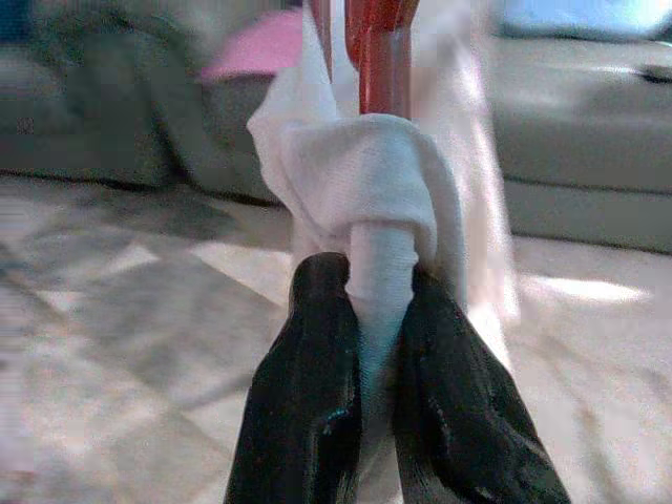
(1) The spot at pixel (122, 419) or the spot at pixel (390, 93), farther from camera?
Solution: the spot at pixel (122, 419)
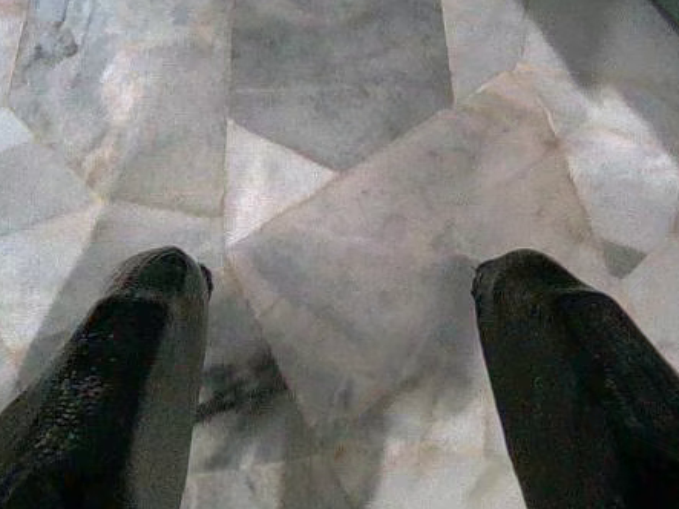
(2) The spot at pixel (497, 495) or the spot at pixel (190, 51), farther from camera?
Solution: the spot at pixel (190, 51)
